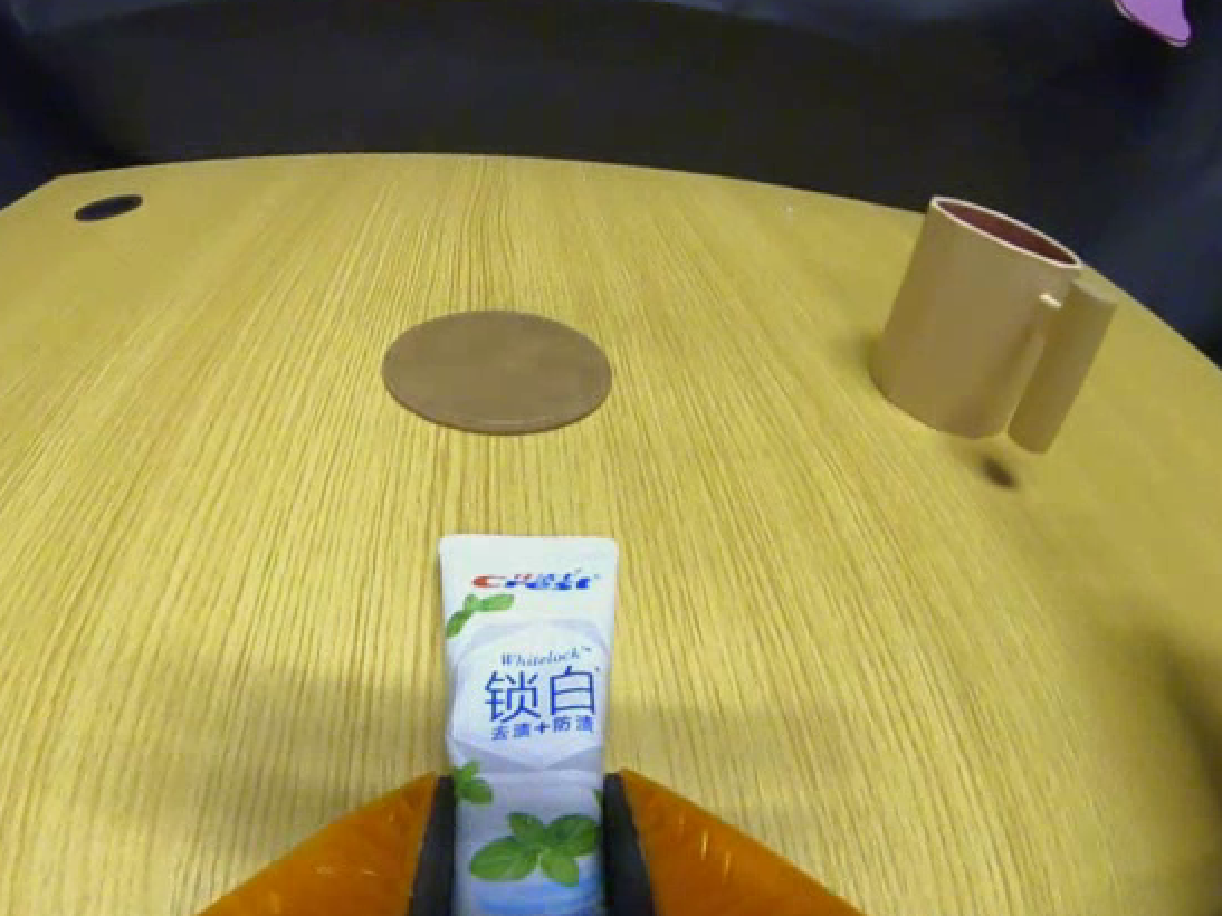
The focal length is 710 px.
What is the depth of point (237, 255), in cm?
37.1
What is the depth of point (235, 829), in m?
0.14
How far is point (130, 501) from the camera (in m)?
0.21
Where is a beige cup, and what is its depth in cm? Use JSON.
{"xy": [984, 318], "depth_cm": 24.4}
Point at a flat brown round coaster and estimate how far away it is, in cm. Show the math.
Pixel: (497, 371)
Edges: (380, 371), (611, 371)
Apparent size = 611 - 380 = 231 px
Actual size ≈ 9.6 cm
Depth = focal length · actual size / apparent size = 710 · 9.6 / 231 = 29.5 cm
